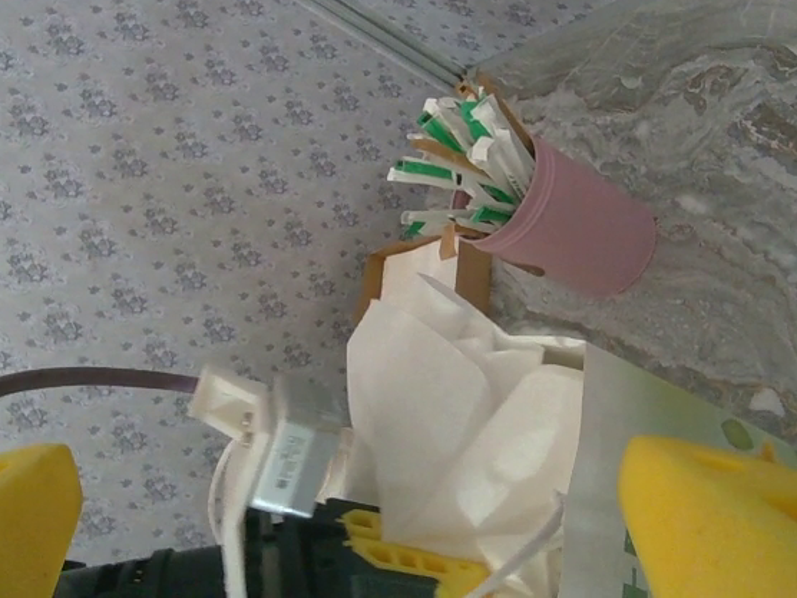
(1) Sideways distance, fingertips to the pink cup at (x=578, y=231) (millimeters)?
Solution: It's 198 millimeters right.
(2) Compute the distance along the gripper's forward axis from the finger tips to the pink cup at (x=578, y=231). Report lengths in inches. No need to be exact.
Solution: The pink cup at (x=578, y=231): 14 inches.
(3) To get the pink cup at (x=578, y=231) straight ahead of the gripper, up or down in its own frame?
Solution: Move the gripper down.
